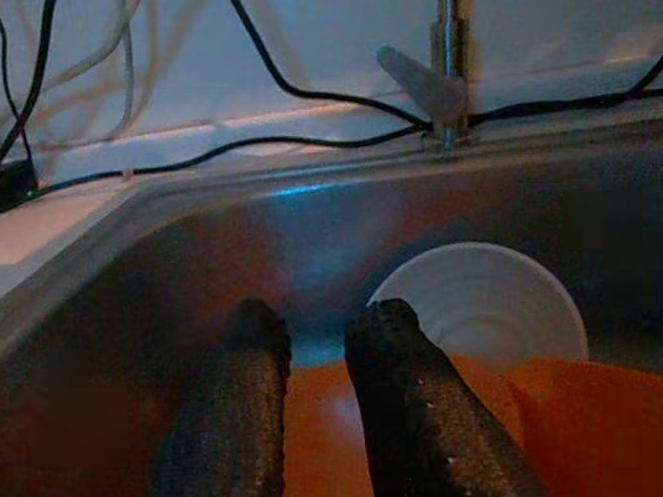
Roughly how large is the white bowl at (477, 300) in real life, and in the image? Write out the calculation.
True size ≈ 13.8 cm
Edges: (395, 271), (586, 338)
Size in pixels = √((586 - 395)² + (338 - 271)²) = 202 px
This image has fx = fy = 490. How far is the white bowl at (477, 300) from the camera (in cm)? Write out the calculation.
Distance from the camera = focal length · true size / size in pixels = 490 · 13.8 / 202 = 33.5 cm
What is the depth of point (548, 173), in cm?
36.7
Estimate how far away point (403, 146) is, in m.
0.43
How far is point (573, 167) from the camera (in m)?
0.36
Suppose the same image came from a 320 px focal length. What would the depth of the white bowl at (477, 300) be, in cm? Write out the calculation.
Distance from the camera = focal length · true size / size in pixels = 320 · 13.8 / 202 = 21.9 cm
